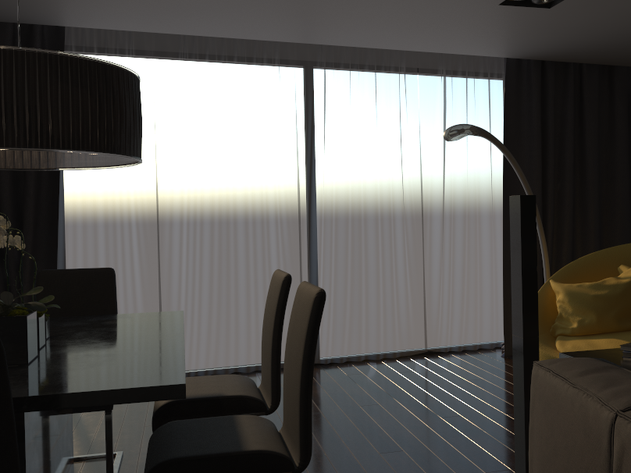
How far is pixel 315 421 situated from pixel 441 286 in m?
2.26

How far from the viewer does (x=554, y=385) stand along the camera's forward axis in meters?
2.21

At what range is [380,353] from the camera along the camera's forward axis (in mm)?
5770

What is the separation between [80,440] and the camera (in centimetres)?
392

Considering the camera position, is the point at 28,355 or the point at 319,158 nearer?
the point at 28,355

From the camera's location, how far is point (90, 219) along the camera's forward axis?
5.12 meters

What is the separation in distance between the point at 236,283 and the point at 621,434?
158 inches

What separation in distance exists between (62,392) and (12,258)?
338cm

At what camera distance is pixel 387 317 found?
229 inches

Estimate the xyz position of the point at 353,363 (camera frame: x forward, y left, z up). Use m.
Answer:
(5.71, -0.32, -1.05)

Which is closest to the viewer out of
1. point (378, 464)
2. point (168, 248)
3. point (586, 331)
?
point (378, 464)

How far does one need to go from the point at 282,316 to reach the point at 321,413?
161 cm

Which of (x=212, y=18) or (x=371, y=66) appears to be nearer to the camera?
(x=212, y=18)

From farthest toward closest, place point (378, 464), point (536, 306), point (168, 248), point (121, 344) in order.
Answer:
point (168, 248), point (378, 464), point (536, 306), point (121, 344)

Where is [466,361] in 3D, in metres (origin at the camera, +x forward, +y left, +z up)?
(5.60, -1.25, -1.03)

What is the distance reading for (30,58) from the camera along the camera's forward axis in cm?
214

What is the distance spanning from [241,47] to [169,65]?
0.57 m

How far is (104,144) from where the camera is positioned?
2.29 meters

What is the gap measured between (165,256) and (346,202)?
1.49 meters

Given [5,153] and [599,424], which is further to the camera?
[5,153]

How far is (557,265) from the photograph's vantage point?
595 centimetres

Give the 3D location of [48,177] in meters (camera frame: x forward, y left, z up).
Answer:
(4.94, 1.86, 0.41)

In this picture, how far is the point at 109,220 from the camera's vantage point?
519 centimetres
